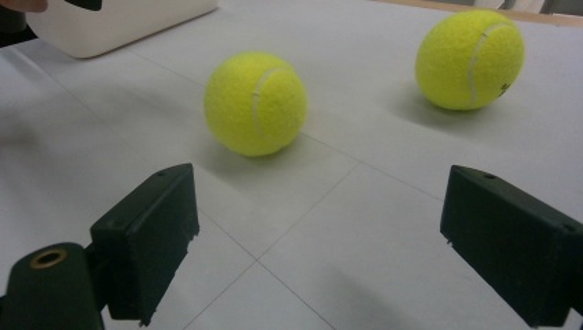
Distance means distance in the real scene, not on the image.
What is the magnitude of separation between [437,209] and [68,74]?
0.407 meters

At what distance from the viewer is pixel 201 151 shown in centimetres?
22.1

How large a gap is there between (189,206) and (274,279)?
7.2cm

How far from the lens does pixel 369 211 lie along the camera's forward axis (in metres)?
0.168

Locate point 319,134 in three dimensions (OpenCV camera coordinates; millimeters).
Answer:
(21, -23, 223)

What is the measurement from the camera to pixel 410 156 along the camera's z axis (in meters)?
0.197

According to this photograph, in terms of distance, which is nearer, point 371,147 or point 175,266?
point 175,266

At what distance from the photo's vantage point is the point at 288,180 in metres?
0.191

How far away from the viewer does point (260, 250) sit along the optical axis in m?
0.156

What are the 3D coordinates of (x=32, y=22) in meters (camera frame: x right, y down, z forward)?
(-0.318, -0.175, 0.366)

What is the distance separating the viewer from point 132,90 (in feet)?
0.995

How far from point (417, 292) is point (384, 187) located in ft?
0.207

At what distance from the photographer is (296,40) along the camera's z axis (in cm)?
35.4

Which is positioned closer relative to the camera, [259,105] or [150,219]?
[150,219]

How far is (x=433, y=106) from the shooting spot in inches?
9.18

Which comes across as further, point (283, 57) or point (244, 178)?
point (283, 57)

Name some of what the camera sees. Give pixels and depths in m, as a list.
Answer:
- ball (255,103): 0.167 m

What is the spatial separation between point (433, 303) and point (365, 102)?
0.534 ft
